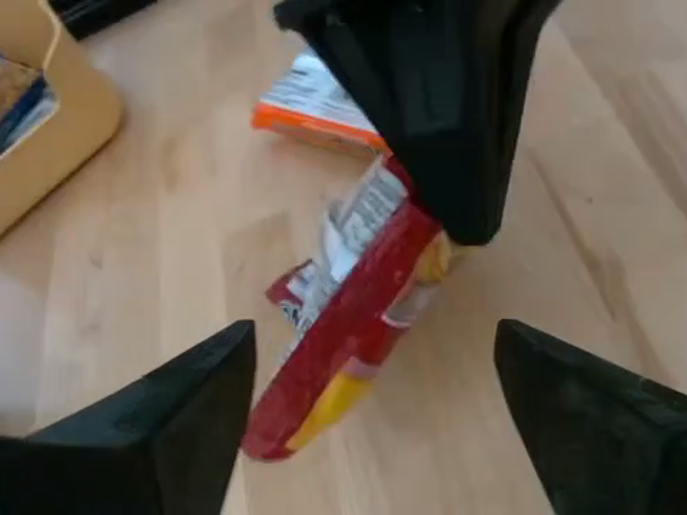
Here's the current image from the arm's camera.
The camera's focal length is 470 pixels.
<question>the depth at the red-and-silver noodle packet seen at (355,306)?</question>
<answer>13.3 cm.</answer>
<question>the depth at the surface at (337,166)?</question>
<answer>27.9 cm.</answer>
<question>the depth at the surface at (371,105)?</question>
<answer>11.4 cm.</answer>
<question>the depth at the surface at (296,386)?</question>
<answer>13.9 cm.</answer>
<question>the depth at the surface at (546,402)?</question>
<answer>8.5 cm.</answer>
